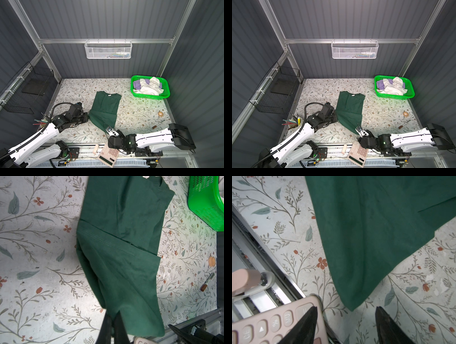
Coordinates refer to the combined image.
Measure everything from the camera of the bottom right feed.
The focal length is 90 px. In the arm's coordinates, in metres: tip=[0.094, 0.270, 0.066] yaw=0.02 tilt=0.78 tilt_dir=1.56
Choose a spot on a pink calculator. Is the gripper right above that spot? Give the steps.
Pink calculator: pixel (268, 325)
Where the gripper would land: (344, 304)
Gap right in the image ≈ -0.094 m
Gap up in the image ≈ -0.020 m
Image right, in the arm's axes = (cos(yaw), sin(yaw)) = (cos(0.02), sin(0.02)) = (1.000, 0.020)
Image up, in the arm's axes = (-sin(yaw), cos(yaw)) = (-0.020, 1.000)
Move = gap right × image right + gap up × image up = -0.094 × (1.000, 0.020) + (-0.020) × (-0.020, 1.000) = (-0.094, -0.022) m
Target = tip + move = (0.094, 0.270) + (-0.094, -0.022) = (0.000, 0.248) m
Length of the move = √((-0.094)² + (-0.022)²) = 0.097 m
Lined up (within 0.02 m)? 0.097 ≥ 0.02, so no
